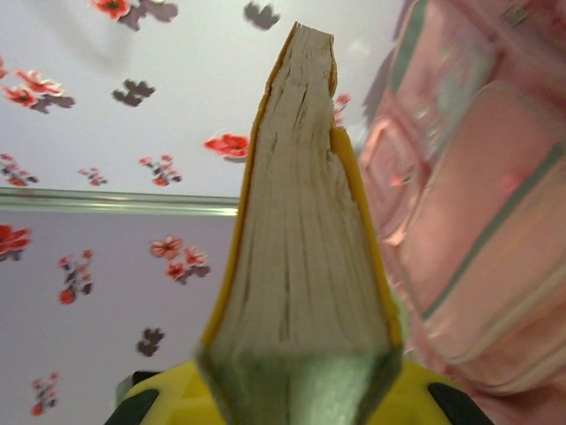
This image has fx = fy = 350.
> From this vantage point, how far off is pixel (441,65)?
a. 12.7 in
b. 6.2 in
a
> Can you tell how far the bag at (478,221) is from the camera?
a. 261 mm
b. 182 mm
a
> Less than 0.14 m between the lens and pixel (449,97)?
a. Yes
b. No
b
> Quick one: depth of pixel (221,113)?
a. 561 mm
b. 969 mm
a
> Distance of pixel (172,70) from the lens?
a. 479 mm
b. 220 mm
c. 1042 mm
a
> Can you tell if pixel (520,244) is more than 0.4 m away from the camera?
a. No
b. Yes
a
